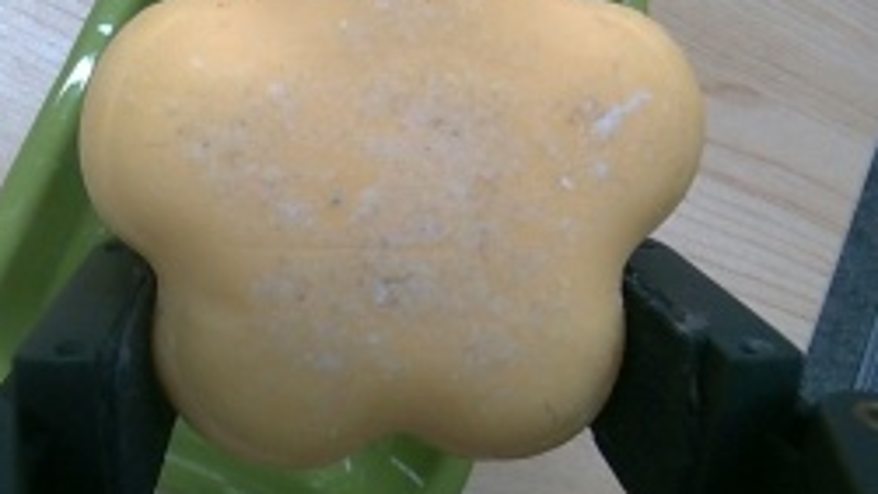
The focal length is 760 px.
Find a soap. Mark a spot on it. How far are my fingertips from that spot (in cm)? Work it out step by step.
Where the fingertips would meet: at (391, 303), depth ≈ 11.2 cm
Soap: at (386, 155), depth ≈ 7.4 cm
Forward = object depth − fingertip depth = 7.4 − 11.2 = -3.8 cm
Right of the fingertips ≈ -0.3 cm
Down from the fingertips ≈ -1.6 cm
Straight-line distance = √(forward² + right² + down²) = √((-3.8)² + (-0.3)² + (-1.6)²) = 4.1 cm
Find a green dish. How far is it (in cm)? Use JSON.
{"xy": [26, 243], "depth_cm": 12.1}
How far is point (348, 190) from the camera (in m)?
0.074
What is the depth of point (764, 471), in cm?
7.2
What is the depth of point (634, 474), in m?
0.083
